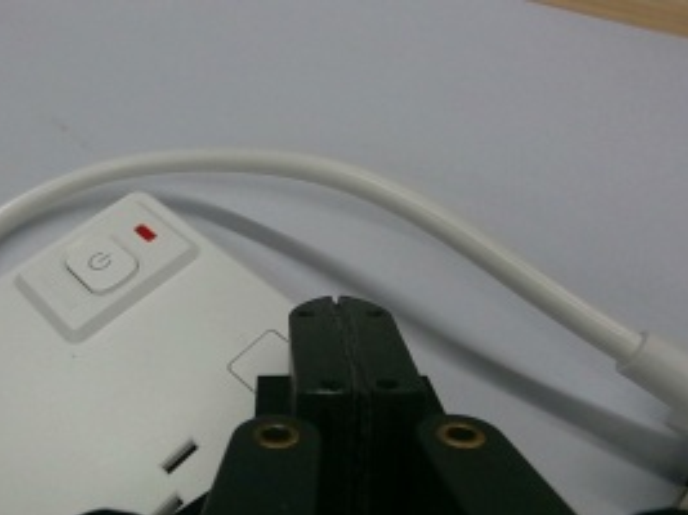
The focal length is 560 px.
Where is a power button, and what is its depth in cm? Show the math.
Location: (101, 263)
Endpoints: (81, 281), (117, 245)
Apparent size = √((117 − 81)² + (281 − 245)²) = 51 px
Real size ≈ 1.3 cm
Depth = focal length × real size / apparent size = 560 × 1.3 / 51 = 14.3 cm
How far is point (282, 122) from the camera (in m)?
0.21
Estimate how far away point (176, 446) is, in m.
0.11
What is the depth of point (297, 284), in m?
0.17
